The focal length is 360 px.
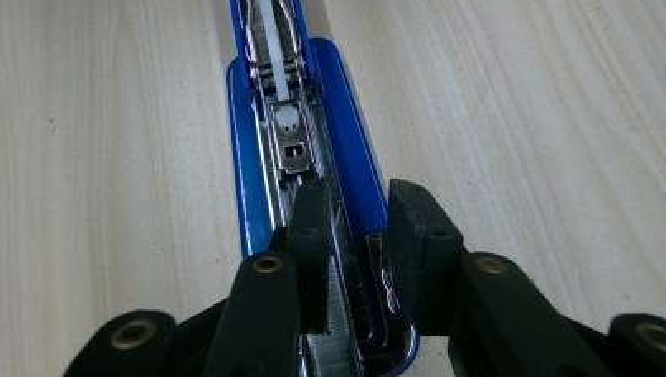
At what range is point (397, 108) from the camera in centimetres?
15.2

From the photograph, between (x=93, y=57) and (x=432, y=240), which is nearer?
(x=432, y=240)

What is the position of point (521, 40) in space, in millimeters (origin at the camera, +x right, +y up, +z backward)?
(82, 64, -156)

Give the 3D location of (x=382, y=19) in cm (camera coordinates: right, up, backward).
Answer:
(2.2, 7.7, -16.2)

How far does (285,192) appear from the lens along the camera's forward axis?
109 millimetres

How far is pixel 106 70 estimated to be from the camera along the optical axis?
16.5 cm

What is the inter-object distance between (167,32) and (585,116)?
0.188 meters

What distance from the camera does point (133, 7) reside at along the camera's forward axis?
0.172 m

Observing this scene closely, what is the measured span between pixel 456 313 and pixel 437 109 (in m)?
0.100

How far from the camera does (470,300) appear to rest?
2.50 inches

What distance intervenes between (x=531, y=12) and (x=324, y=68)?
0.316ft

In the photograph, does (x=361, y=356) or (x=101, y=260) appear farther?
(x=101, y=260)

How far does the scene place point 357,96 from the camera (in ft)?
0.506

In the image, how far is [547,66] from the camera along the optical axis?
0.500 feet

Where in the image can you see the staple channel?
(342, 262)

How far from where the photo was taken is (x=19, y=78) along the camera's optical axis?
0.167 meters

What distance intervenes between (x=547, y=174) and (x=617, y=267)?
0.135 feet
